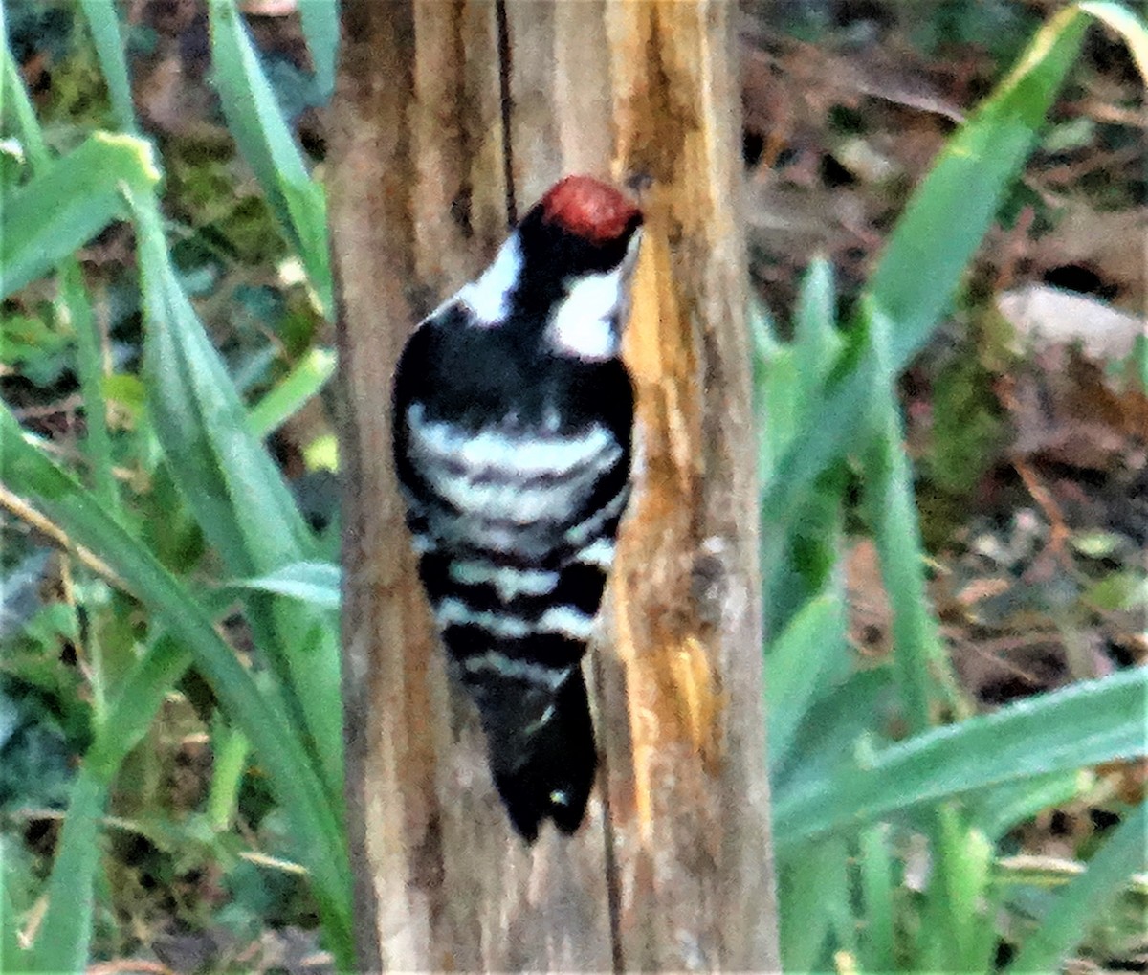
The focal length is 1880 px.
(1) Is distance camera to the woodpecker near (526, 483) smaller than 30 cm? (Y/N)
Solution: N
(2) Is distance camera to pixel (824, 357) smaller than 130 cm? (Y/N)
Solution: Y
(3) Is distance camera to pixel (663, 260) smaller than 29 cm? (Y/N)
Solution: N
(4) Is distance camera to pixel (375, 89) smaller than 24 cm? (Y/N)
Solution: N
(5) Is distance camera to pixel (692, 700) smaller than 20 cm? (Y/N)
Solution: N
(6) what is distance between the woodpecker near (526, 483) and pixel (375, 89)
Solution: 9.2 cm
